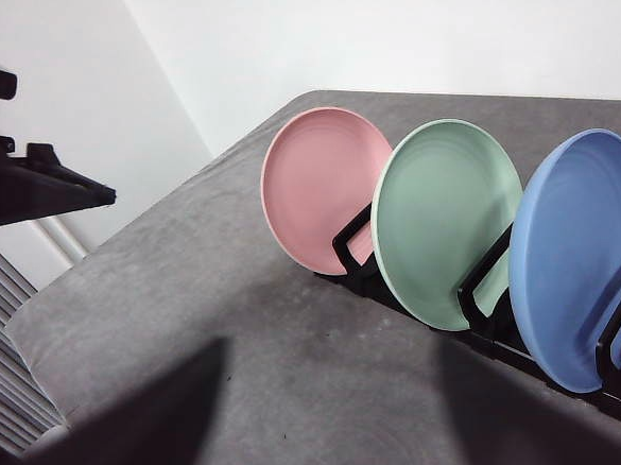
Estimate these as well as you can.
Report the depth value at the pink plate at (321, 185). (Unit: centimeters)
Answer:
Approx. 59.3 centimeters
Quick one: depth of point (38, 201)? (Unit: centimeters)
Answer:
Approx. 35.3 centimeters
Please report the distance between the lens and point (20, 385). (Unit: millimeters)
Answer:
Approx. 1569 millimeters
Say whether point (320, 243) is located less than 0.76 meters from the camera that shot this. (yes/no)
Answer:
Yes
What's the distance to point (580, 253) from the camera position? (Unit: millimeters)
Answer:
Approx. 387 millimeters
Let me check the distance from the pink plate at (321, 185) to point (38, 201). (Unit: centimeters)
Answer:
Approx. 32.0 centimeters
